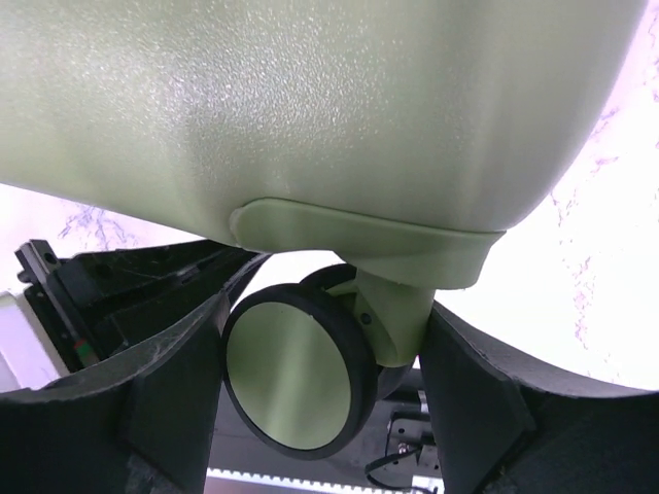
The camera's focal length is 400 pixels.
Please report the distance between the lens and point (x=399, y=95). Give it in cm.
Approximately 6.2cm
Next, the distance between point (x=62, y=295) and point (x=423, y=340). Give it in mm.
Approximately 144mm
